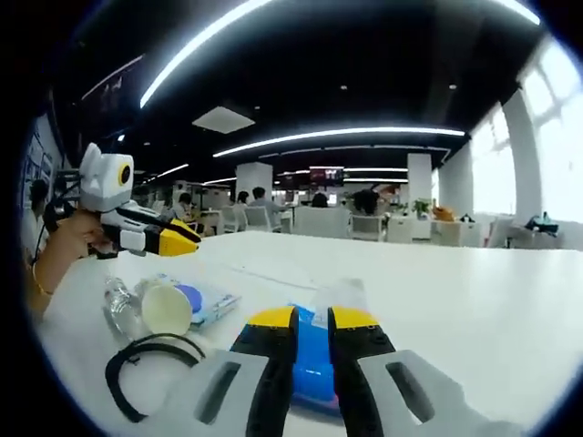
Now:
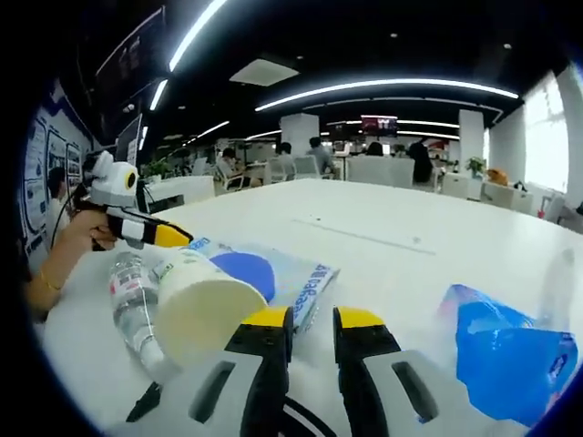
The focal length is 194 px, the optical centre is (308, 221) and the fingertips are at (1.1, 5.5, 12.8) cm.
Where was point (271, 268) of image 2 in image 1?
[201, 294]
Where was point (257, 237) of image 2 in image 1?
[200, 276]
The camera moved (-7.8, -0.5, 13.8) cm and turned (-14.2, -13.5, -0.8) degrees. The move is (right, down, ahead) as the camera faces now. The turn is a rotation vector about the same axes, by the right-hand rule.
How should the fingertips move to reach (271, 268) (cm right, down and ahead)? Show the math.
In image 1: (201, 294)
Lens distortion: too large to triangulate
Depth by eye ≈ 20.9 cm
Right of the camera ≈ -4.1 cm
Down from the camera ≈ 5.2 cm
From the fingertips = (right, down, depth) - fingertips = (-4.1, 5.2, 20.9) - (1.1, 5.5, 12.8) = (-5.2, -0.3, 8.1) cm
Would closing now pinch that exact spot? no
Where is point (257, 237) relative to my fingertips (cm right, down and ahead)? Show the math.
In image 1: (200, 276)
Lens distortion: too large to triangulate
Depth by eye ≈ 34.0 cm
Right of the camera ≈ -9.3 cm
Down from the camera ≈ 2.9 cm
From the fingertips = (right, down, depth) - fingertips = (-9.3, 2.9, 34.0) - (1.1, 5.5, 12.8) = (-10.4, -2.6, 21.2) cm
Would closing now pinch that exact spot? no
